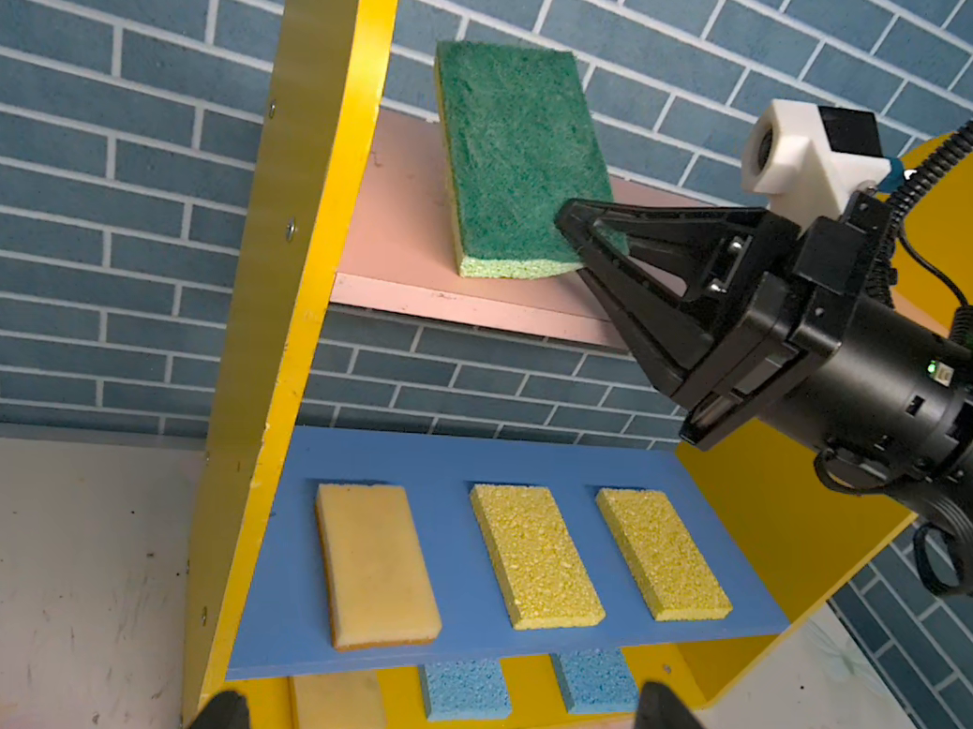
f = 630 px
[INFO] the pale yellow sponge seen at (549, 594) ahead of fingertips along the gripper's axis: 29.1 cm
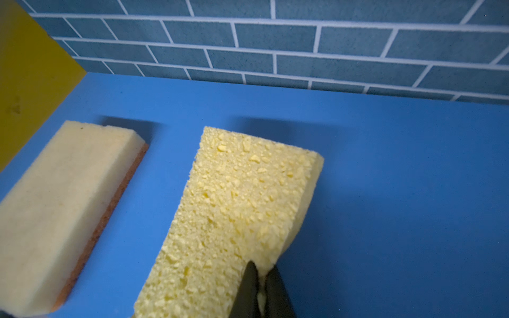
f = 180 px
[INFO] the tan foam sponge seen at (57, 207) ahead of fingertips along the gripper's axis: 3.5 cm
